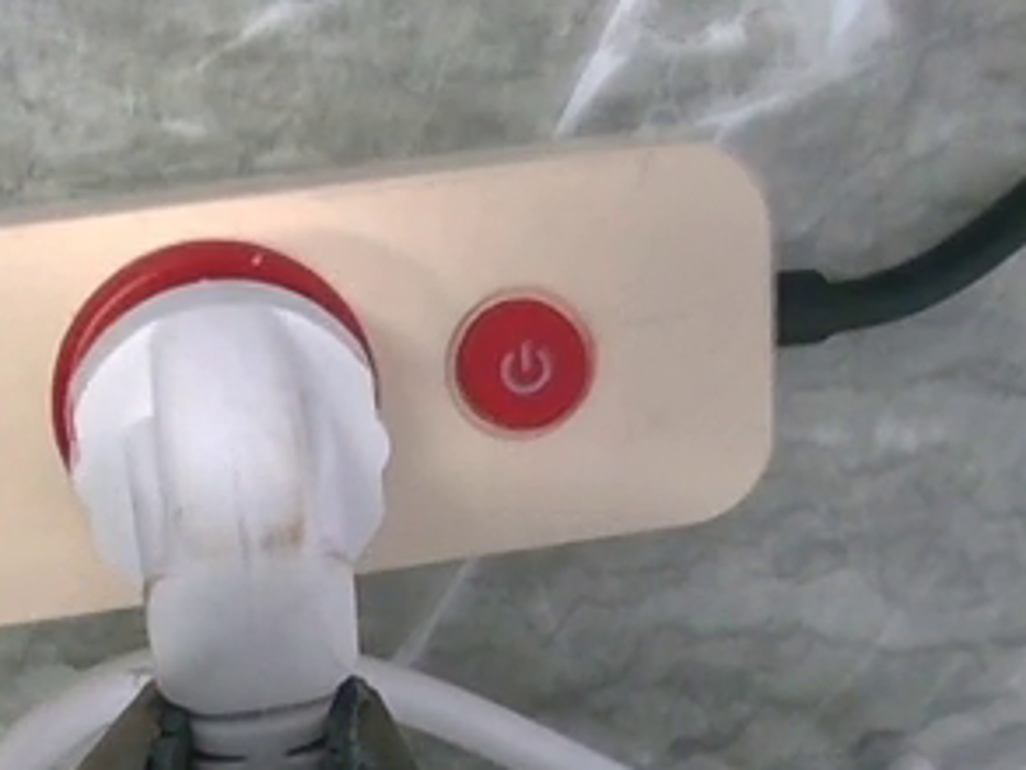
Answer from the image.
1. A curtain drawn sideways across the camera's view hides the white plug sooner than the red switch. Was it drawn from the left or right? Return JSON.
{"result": "left"}
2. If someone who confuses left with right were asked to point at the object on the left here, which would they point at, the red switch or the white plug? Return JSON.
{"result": "the red switch"}
